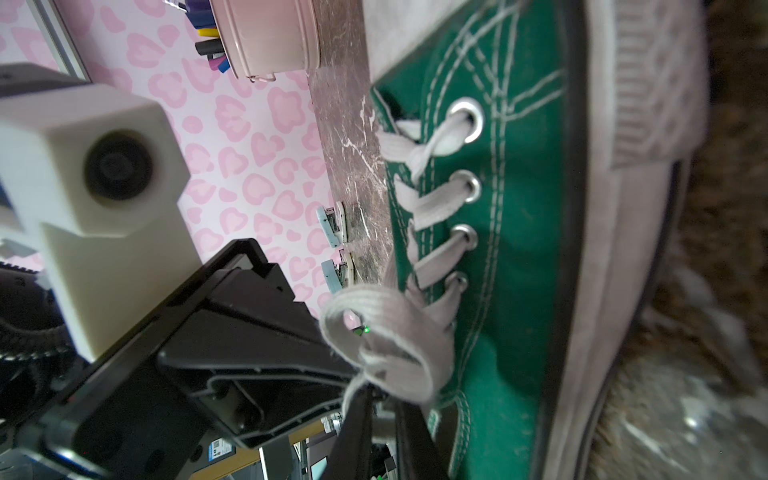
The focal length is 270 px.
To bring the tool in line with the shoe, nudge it right.
